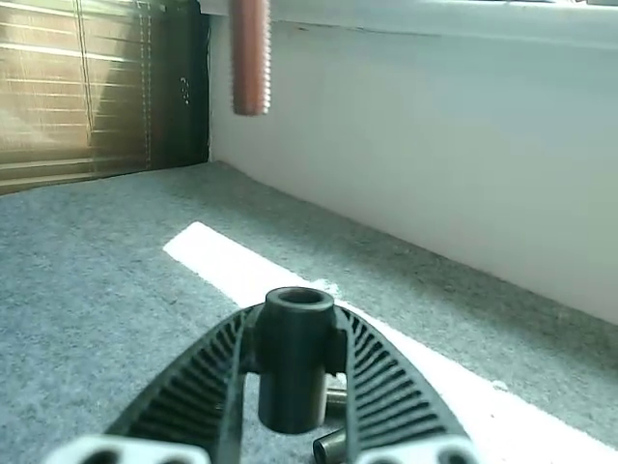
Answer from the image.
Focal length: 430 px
What is the true 3D distance from the spot at pixel (238, 360) to the spot at pixel (123, 32), in centimeters? No need to be exact. Number only. Answer: 69
Of the two, the spot at pixel (242, 265) and the spot at pixel (380, 356), which is closest to the camera? Answer: spot at pixel (380, 356)
Relative to the camera, is the spot at pixel (353, 146) farther off than the spot at pixel (83, 379)? Reply YES or NO. Answer: YES
Tell which is farther away: the spot at pixel (458, 325) or the spot at pixel (123, 32). Answer: spot at pixel (123, 32)
Depth reading at the spot at pixel (238, 360), in centimeters? No need to be exact. Number only. Answer: 10
Based on this photo, what's the distance between the spot at pixel (242, 265) and the spot at pixel (380, 356), in centimeters? No need to be exact. Number only. Answer: 37
